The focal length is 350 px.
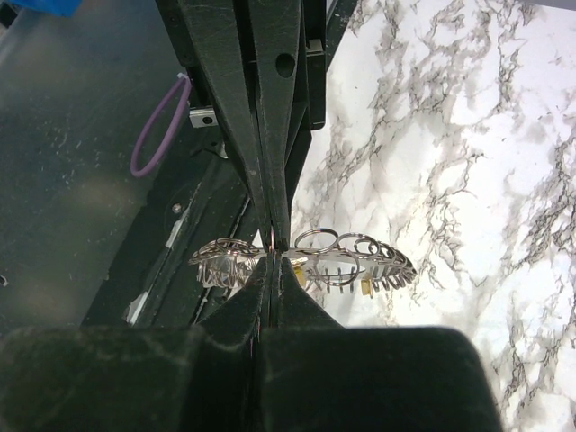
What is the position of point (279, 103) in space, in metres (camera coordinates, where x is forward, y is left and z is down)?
(0.150, 0.005, -0.049)

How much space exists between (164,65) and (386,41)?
32.4 cm

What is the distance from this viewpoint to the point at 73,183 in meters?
0.48

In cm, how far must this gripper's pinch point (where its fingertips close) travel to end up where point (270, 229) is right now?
2.0

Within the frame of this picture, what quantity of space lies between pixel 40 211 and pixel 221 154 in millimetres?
260

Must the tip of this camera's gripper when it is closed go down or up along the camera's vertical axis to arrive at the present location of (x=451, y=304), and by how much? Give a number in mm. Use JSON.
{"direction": "down", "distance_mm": 73}

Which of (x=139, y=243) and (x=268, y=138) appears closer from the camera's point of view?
(x=268, y=138)

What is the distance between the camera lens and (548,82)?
0.44 m

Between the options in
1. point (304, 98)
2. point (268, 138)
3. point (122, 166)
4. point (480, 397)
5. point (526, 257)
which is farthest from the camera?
point (122, 166)

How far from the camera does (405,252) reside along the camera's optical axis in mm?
397

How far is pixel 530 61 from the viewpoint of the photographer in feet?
1.48

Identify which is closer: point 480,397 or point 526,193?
point 480,397

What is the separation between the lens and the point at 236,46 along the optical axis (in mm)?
142

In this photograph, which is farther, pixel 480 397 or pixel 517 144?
pixel 517 144

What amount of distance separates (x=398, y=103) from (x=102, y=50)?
1.505ft

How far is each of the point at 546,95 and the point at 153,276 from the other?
1.746ft

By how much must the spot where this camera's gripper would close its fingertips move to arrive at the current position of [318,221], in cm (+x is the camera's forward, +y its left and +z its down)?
(27.2, -3.9, -1.5)

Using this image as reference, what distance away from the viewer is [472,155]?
0.42 metres

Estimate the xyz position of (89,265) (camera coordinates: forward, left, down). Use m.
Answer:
(0.438, 0.251, 0.059)

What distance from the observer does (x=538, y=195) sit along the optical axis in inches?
15.68

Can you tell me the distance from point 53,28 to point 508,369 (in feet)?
2.62

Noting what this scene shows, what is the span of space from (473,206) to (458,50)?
0.729 ft

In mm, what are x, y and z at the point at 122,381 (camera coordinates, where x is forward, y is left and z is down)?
(31, 15, 15)

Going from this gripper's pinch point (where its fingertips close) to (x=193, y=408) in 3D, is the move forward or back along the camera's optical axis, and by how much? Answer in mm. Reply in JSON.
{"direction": "back", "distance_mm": 111}

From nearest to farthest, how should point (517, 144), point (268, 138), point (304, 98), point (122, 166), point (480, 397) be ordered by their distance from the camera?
point (480, 397), point (268, 138), point (304, 98), point (517, 144), point (122, 166)

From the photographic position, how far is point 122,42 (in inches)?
21.55

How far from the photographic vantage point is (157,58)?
0.53m
